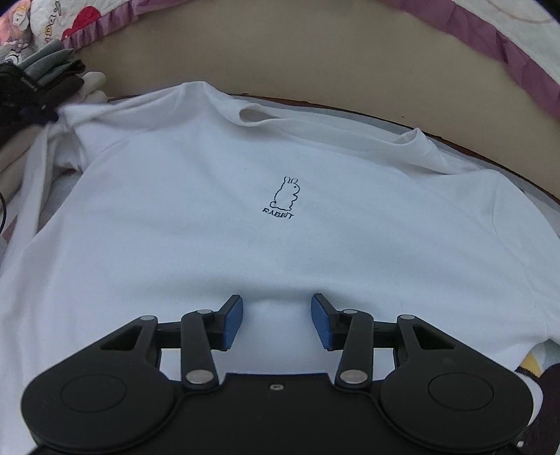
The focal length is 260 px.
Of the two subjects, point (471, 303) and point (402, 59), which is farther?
point (402, 59)

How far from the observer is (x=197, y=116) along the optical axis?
0.27 m

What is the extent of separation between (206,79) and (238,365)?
1.291ft

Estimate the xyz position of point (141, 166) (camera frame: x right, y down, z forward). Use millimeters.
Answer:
(-127, -74, 218)

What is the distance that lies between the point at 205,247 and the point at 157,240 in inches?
1.53

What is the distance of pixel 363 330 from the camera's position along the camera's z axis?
82mm

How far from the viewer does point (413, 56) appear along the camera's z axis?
220 millimetres

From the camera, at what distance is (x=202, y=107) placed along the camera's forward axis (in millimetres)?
267

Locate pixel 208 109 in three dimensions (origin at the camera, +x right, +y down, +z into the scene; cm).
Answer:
(-7.6, -15.5, 26.7)

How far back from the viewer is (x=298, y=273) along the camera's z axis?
6.42 inches

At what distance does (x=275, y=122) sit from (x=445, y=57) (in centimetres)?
23.0

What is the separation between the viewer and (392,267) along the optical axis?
169 millimetres

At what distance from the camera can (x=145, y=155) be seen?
0.23 m

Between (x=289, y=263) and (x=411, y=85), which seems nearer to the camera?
(x=289, y=263)

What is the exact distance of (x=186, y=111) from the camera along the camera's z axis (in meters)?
0.27

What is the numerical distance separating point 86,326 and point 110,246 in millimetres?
65

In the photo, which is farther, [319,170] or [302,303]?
[319,170]

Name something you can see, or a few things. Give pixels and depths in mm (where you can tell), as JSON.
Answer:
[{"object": "white T-shirt", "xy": [280, 217], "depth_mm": 186}, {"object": "purple-trimmed quilt", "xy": [507, 52]}]
